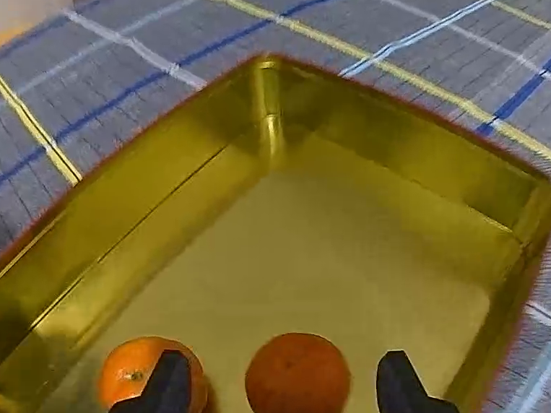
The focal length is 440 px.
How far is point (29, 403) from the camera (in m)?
0.17
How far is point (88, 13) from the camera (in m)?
0.40
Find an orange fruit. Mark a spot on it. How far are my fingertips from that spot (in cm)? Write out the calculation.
Where the fingertips would meet: pixel (284, 368), depth ≈ 12.9 cm
Orange fruit: pixel (299, 377), depth ≈ 14.5 cm
Ahead = object depth − fingertip depth = 14.5 − 12.9 = 1.6 cm
Right of the fingertips ≈ 0.5 cm
Down from the fingertips ≈ 0.8 cm
Distance = √(ahead² + right² + down²) = √(1.6² + 0.5² + 0.8²) = 1.9 cm
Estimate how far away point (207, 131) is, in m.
0.23
